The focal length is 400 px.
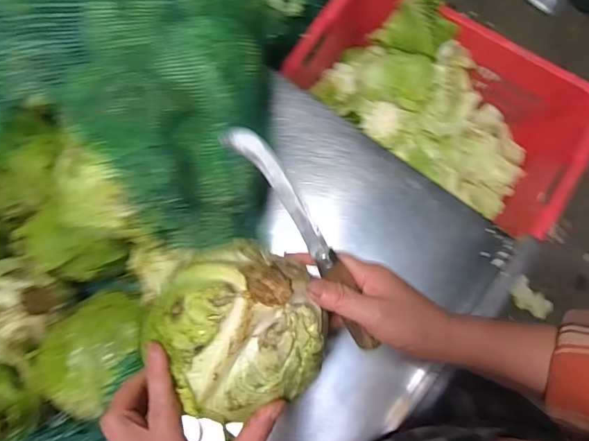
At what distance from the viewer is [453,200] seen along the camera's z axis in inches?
21.19

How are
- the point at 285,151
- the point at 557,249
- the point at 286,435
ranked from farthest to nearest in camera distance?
the point at 557,249 → the point at 285,151 → the point at 286,435

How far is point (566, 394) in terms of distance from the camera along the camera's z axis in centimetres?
26.8

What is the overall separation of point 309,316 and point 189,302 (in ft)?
0.278

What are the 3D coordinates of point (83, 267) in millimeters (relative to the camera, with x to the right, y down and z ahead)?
(-240, 54, 467)

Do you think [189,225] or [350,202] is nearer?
[189,225]

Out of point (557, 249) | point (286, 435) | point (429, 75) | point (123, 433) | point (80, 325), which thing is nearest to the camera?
point (123, 433)

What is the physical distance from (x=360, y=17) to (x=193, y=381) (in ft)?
2.887

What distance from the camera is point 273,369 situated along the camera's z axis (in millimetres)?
271

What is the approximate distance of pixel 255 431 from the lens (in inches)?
10.60

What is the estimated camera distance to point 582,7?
4.630ft

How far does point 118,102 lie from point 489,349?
0.461 m

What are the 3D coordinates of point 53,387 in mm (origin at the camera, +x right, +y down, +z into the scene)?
(-236, 164, 396)

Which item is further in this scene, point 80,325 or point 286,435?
point 286,435

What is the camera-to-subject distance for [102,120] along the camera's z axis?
0.439 metres

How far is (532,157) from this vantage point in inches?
36.98

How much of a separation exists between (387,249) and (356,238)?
45 mm

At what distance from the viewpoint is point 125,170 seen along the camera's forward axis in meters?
0.383

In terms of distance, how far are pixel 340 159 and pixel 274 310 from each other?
343 mm

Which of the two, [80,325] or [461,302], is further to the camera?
[461,302]

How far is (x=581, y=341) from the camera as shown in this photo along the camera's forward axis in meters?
0.272

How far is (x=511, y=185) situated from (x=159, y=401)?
97.8 cm

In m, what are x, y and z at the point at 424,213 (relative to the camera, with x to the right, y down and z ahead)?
(0.181, -0.009, 0.547)
